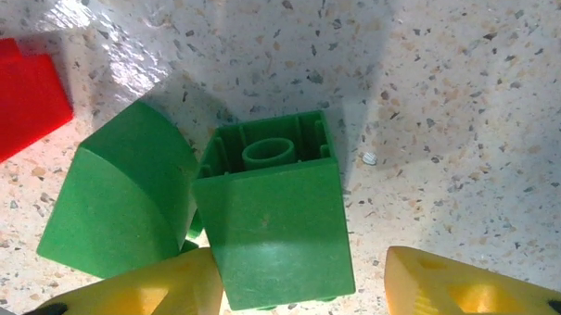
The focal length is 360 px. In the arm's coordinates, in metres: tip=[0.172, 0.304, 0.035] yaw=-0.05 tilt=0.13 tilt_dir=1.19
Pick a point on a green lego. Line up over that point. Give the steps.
Green lego: pixel (269, 187)
Going straight down, the gripper lands at: (303, 265)
Error right in the picture ≈ -0.007 m
Error up in the picture ≈ 0.027 m
Picture right, in the arm's axes = (cos(yaw), sin(yaw)) = (cos(-0.05), sin(-0.05)) = (0.999, -0.050)
Picture up, in the arm's axes = (-sin(yaw), cos(yaw)) = (0.050, 0.999)
Move = error right * picture right + error up * picture up = -0.007 * (0.999, -0.050) + 0.027 * (0.050, 0.999) = (-0.006, 0.027) m
Target = tip + move = (0.172, 0.304) + (-0.006, 0.027) = (0.166, 0.331) m
Distance to move = sqrt((-0.006)^2 + 0.027^2) = 0.028 m
Already lined up (within 0.02 m)? 0.028 >= 0.02, so no
